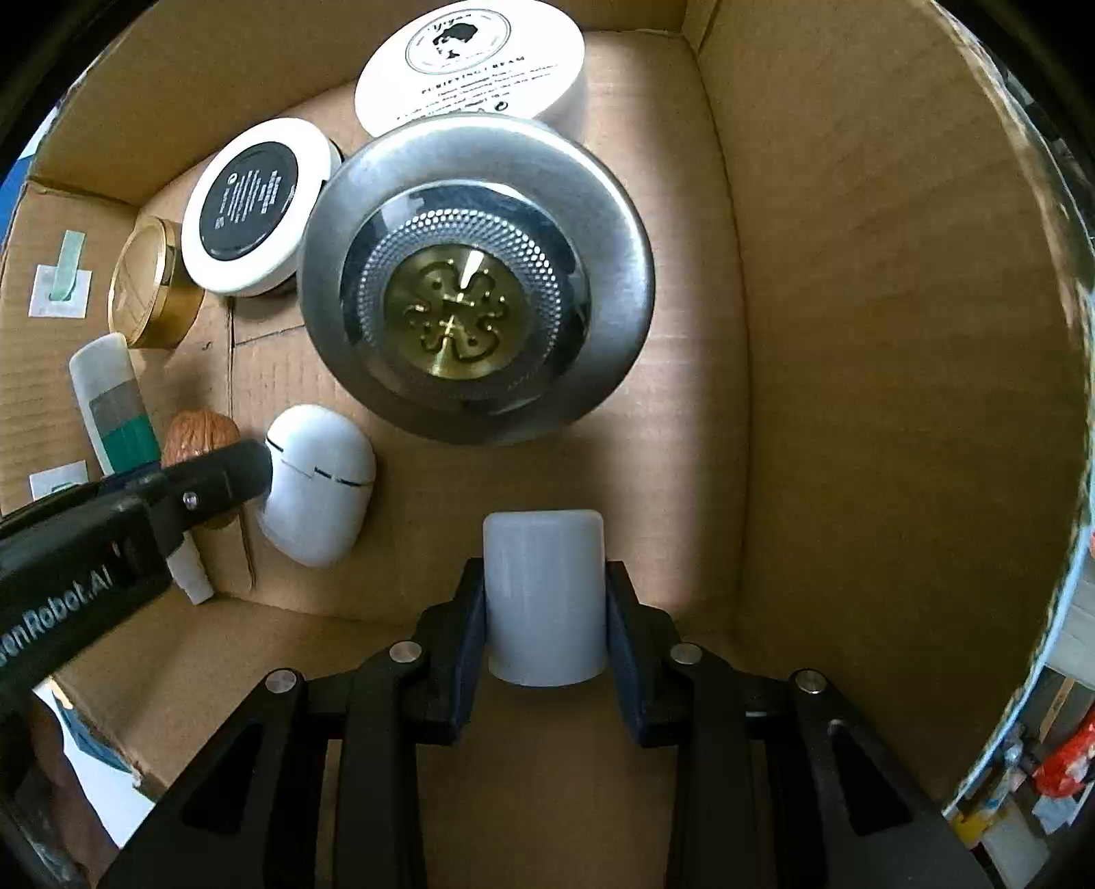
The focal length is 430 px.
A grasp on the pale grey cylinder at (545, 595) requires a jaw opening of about 2.9 centimetres.
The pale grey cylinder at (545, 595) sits 9.3 centimetres from the camera.
